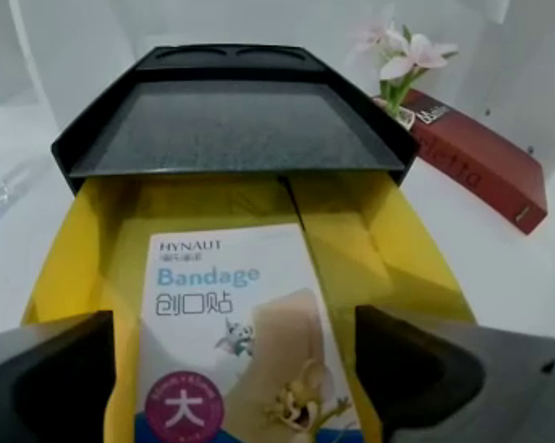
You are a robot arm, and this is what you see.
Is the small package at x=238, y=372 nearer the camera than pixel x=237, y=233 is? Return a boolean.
true

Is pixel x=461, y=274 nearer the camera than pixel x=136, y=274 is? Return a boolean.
false

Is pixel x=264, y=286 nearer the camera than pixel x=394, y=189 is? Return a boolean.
true

